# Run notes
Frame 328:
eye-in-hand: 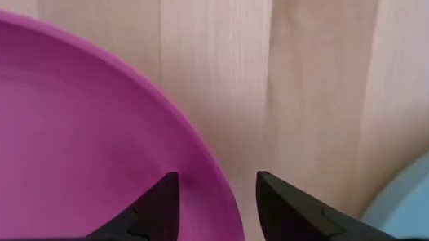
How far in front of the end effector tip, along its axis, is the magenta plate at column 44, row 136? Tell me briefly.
0.009 m from the fingertips.
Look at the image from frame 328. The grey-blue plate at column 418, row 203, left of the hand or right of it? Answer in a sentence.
Pretty sure it's right.
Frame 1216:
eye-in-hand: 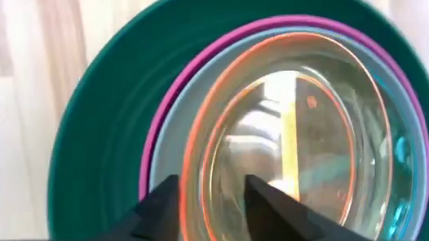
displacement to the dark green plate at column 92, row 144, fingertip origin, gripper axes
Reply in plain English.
0.060 m left, 0.010 m up and 0.027 m forward, relative to the hand.
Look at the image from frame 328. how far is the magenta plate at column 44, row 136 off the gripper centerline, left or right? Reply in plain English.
Roughly 0.072 m left for the magenta plate at column 44, row 136.
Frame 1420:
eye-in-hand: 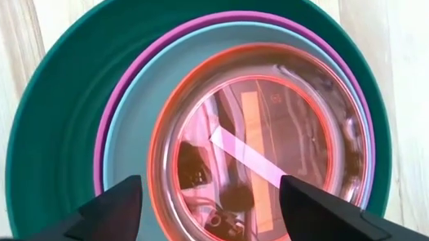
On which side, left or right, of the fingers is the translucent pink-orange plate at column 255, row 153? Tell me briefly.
Right, as far as I can tell.
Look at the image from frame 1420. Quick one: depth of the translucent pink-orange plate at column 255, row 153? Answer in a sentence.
The camera is 0.175 m from the translucent pink-orange plate at column 255, row 153.
